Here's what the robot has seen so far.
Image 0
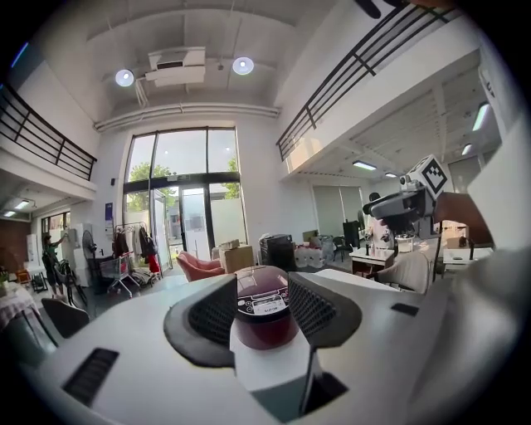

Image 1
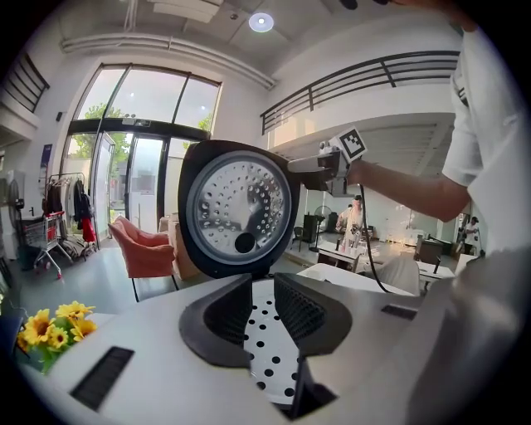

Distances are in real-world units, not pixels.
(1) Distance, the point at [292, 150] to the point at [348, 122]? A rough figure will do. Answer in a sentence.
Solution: The point at [348, 122] lies at a distance from the point at [292, 150] of about 2.0 m.
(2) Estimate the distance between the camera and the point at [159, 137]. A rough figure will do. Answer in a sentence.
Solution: From the look of it, the point at [159, 137] is 2.0 m from the camera.
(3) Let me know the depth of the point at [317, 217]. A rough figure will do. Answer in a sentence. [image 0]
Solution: The distance from the camera to the point at [317, 217] is 4.1 m.
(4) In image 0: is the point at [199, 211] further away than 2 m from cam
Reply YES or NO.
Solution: YES
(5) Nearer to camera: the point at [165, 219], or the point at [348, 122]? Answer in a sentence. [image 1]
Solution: Looking at the point at [165, 219] and the point at [348, 122], what sits nearer the lens is the point at [348, 122].
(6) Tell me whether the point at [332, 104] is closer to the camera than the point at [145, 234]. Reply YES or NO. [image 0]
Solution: YES
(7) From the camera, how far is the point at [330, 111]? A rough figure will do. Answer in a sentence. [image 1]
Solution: The camera sees the point at [330, 111] at a depth of 1.6 m.
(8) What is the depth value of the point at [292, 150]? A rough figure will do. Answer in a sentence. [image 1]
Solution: Along the camera's viewing axis, the point at [292, 150] is 3.3 m out.
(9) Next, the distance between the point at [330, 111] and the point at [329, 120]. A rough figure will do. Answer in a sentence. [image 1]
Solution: Measured in 3D, the distance from the point at [330, 111] to the point at [329, 120] is 0.2 m.
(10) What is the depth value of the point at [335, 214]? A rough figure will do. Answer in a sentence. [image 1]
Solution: The range from the camera to the point at [335, 214] is 5.7 m.
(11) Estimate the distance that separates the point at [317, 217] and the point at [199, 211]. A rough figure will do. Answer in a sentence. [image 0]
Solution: Taking depth into account, the point at [317, 217] and the point at [199, 211] are 3.7 m apart.
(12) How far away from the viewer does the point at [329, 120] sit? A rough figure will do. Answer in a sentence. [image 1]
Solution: The estimated depth of the point at [329, 120] from the camera is 1.6 m.
